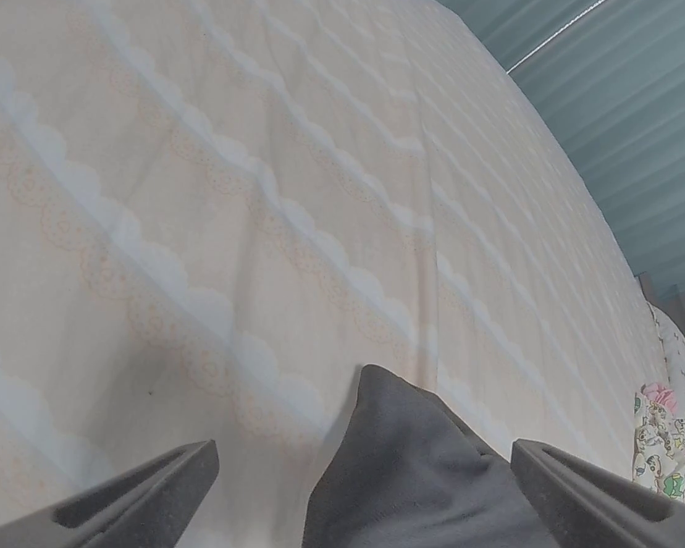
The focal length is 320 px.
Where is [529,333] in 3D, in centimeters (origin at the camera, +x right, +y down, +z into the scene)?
(18.2, 5.8, 28.1)

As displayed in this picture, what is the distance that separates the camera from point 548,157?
693 millimetres

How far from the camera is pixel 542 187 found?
52.4 cm

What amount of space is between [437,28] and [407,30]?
0.789ft

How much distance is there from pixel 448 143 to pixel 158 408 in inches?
14.07

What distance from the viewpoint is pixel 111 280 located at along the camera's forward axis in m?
0.111

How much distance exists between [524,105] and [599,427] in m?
0.899

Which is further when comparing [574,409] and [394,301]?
[574,409]

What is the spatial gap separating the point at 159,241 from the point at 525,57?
5.179ft

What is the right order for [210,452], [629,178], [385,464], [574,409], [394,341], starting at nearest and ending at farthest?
[210,452] < [385,464] < [394,341] < [574,409] < [629,178]

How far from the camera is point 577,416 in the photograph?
0.967ft

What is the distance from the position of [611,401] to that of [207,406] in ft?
1.889

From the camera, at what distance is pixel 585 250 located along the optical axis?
1.879 feet

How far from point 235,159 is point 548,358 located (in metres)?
0.335

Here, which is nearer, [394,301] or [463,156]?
[394,301]

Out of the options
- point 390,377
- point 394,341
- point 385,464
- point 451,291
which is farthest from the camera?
point 451,291

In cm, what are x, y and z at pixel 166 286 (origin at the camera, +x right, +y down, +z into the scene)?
(-7.3, 0.5, 12.4)

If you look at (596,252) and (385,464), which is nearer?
(385,464)

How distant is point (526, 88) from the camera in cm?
117.6

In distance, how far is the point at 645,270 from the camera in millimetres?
1363

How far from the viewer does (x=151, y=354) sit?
110 mm

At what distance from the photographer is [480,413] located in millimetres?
202

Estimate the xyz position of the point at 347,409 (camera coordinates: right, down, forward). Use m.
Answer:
(0.002, 0.066, 0.148)
